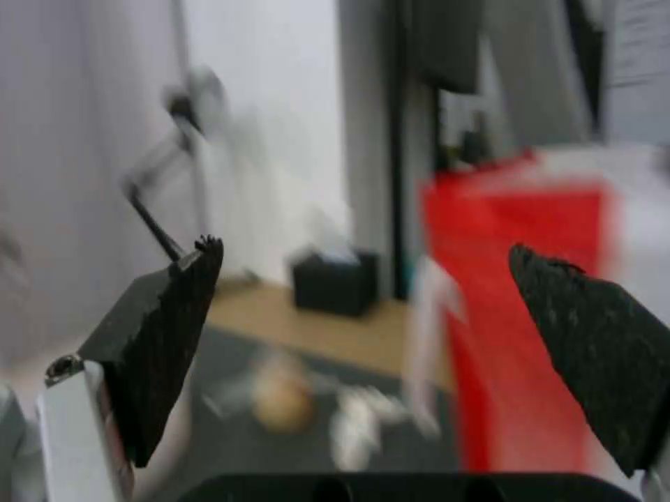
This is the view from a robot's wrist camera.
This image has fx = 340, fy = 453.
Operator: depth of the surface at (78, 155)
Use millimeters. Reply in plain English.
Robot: The surface at (78, 155) is at a depth of 1101 millimetres.
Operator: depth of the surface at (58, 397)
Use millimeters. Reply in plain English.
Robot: The surface at (58, 397) is at a depth of 64 millimetres.
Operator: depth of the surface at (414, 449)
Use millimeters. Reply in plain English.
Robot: The surface at (414, 449) is at a depth of 438 millimetres.
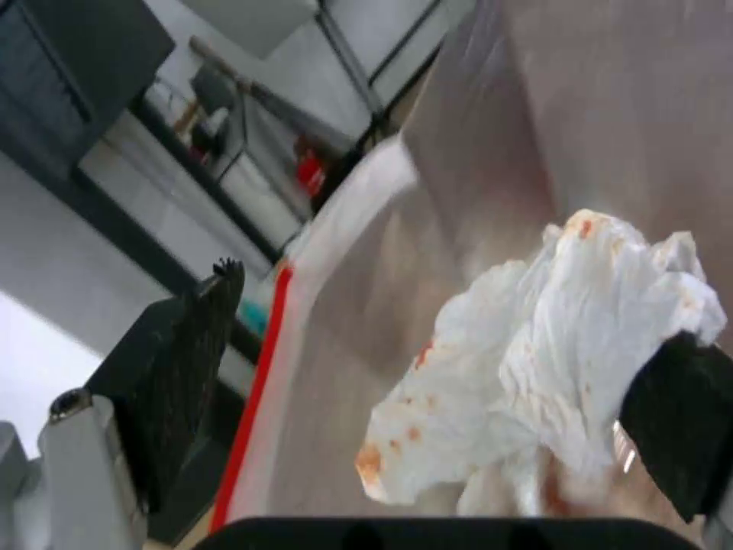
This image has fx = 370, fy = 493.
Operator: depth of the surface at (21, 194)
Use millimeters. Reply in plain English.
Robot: The surface at (21, 194) is at a depth of 631 millimetres.
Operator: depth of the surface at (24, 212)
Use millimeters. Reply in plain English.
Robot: The surface at (24, 212) is at a depth of 621 millimetres.
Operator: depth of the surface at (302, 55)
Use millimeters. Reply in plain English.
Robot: The surface at (302, 55) is at a depth of 2666 millimetres.
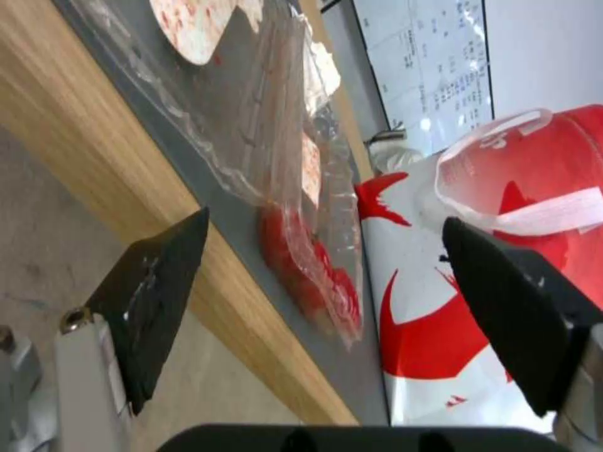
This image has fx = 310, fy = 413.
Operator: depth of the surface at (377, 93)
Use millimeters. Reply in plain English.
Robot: The surface at (377, 93) is at a depth of 3306 millimetres.
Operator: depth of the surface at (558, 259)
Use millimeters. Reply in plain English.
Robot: The surface at (558, 259) is at a depth of 284 millimetres.
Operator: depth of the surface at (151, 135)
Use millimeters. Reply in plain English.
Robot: The surface at (151, 135) is at a depth of 114 millimetres.
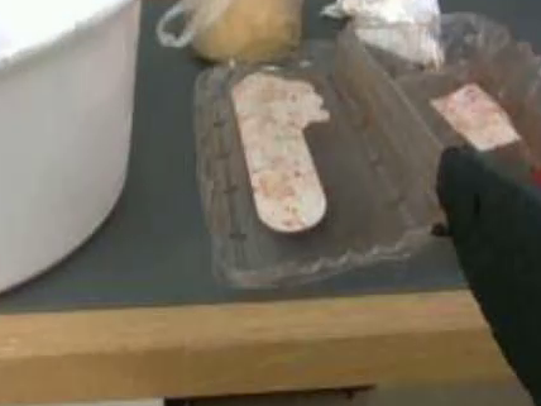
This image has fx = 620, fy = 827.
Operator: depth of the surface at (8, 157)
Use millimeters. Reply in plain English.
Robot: The surface at (8, 157) is at a depth of 231 millimetres.
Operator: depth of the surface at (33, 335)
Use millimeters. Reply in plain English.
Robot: The surface at (33, 335) is at a depth of 250 millimetres.
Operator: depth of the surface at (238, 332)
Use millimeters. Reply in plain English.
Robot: The surface at (238, 332) is at a depth of 264 millimetres.
